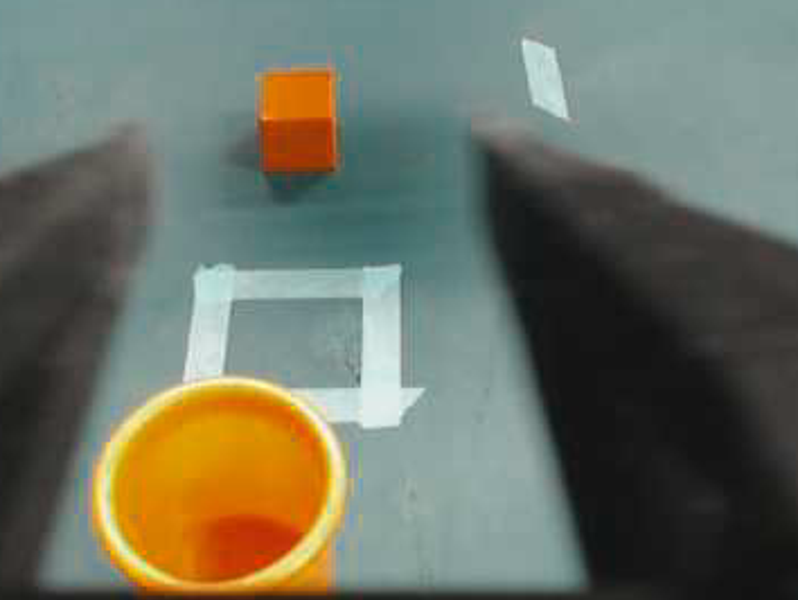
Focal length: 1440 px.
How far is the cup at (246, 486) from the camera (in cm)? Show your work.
Real size ≈ 5.6 cm
Edges: (93, 486), (346, 486)
Size in pixels = 346 − 93 = 253 px
Depth = focal length × real size ÷ size in pixels = 1440 × 5.6 ÷ 253 = 31.9 cm
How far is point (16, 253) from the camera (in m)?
0.117
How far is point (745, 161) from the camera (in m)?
0.468
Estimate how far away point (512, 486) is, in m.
0.379
